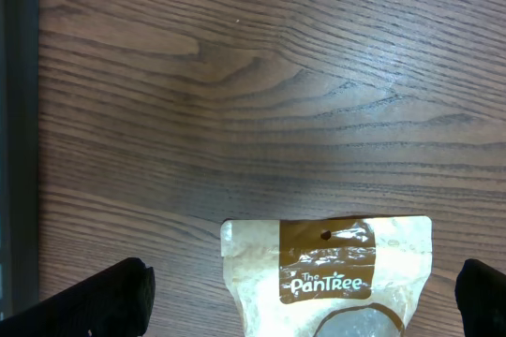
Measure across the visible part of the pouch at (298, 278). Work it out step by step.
True size ≈ 15.5 cm
Edge pixels: (224, 280), (428, 275)
Size in pixels = √((428 − 224)² + (280 − 275)²) = 204 px
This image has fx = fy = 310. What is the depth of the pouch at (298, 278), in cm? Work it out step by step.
Distance = focal length × true size / size in pixels = 310 × 15.5 / 204 = 23.6 cm
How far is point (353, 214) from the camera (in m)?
0.23
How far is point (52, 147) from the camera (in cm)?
20.8
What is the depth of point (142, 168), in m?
0.21
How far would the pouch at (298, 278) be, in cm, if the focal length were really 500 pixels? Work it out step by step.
Distance = focal length × true size / size in pixels = 500 × 15.5 / 204 = 38.0 cm
